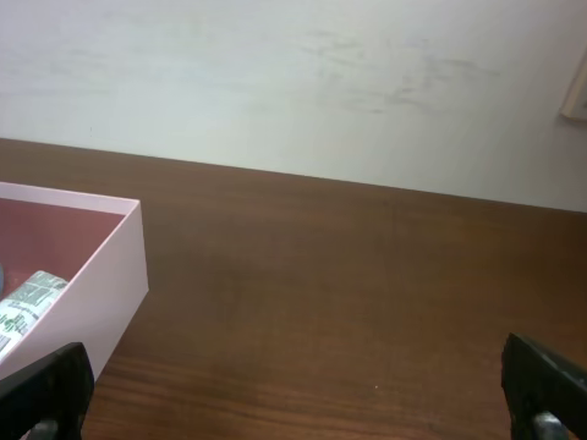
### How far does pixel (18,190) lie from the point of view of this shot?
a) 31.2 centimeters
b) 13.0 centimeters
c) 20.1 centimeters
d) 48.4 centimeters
a

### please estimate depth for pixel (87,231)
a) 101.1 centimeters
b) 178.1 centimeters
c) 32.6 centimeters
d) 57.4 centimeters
c

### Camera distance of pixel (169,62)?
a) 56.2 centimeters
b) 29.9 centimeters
a

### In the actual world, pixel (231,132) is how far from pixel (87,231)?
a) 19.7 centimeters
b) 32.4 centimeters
b

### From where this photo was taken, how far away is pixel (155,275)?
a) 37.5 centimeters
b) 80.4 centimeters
a

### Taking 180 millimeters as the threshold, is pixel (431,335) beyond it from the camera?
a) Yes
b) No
a

